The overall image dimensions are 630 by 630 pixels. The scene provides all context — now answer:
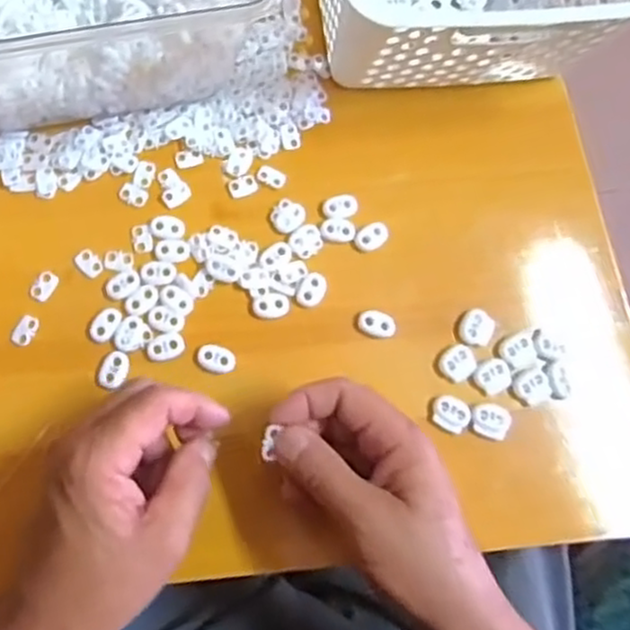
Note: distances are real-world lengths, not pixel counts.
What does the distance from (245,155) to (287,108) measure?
4.5cm

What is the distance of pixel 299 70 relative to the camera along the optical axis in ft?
1.584

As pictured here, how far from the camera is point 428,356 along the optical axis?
1.529 ft

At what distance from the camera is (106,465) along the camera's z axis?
336mm

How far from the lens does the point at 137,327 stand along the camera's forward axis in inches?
17.05

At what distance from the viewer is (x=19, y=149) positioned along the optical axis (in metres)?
0.434

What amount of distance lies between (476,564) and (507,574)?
0.529 ft

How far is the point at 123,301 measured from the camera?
43.4 cm

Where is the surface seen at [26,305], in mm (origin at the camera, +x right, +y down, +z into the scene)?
(-182, -7, 423)

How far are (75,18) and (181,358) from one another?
8.99 inches

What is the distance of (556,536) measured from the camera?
0.509 meters

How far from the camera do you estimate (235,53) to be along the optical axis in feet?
1.550

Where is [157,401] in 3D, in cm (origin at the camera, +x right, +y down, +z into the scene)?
(-8.1, 4.0, 35.5)

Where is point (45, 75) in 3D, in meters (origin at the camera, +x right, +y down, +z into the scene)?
(-0.166, -0.147, 0.393)

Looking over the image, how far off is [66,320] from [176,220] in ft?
0.311

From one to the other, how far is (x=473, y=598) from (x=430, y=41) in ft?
0.974

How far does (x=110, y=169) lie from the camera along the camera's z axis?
444 millimetres

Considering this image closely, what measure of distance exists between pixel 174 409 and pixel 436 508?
0.134 meters
